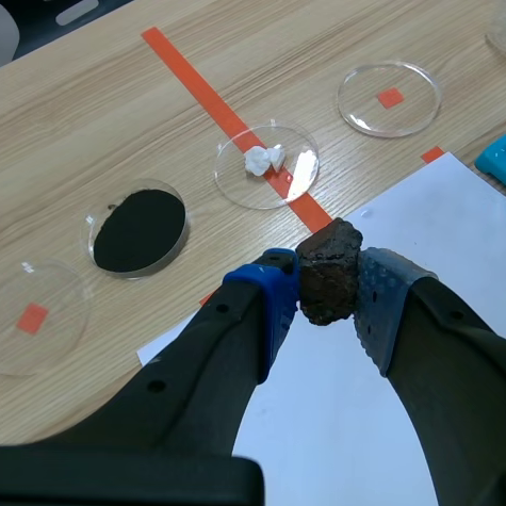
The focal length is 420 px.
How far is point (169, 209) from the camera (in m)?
0.35
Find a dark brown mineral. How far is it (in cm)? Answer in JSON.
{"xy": [328, 270], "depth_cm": 13.7}
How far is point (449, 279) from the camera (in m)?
0.30
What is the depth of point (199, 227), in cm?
34.5
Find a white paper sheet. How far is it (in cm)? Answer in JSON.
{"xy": [489, 257], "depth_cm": 30.5}
